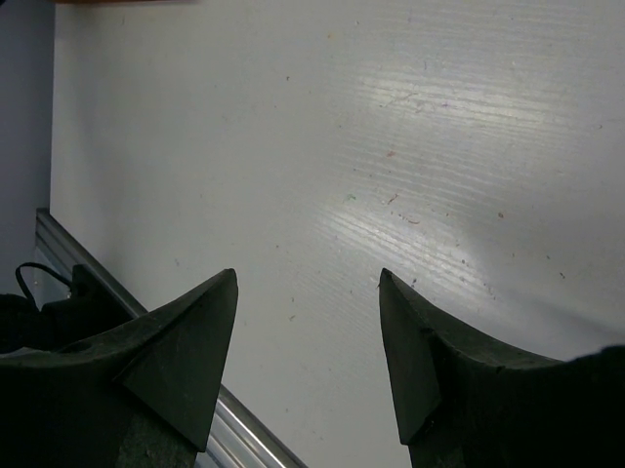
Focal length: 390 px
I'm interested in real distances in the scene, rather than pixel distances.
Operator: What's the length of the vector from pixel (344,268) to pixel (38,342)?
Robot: 388 mm.
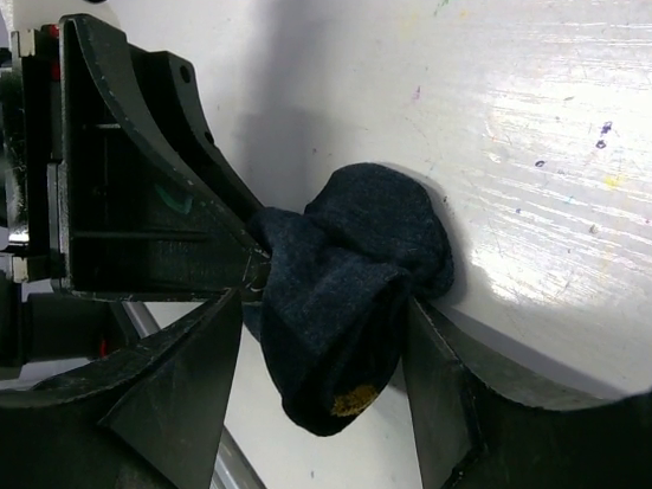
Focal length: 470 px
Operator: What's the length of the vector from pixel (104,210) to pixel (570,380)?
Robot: 162 mm.
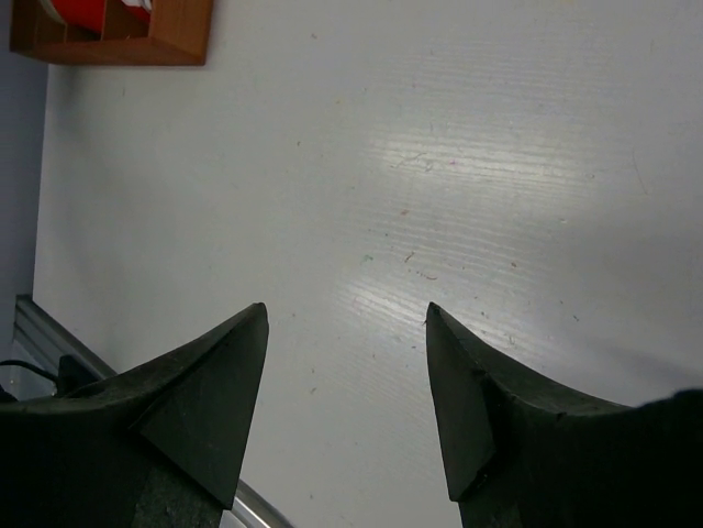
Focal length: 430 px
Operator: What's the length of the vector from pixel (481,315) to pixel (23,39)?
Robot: 628 mm.
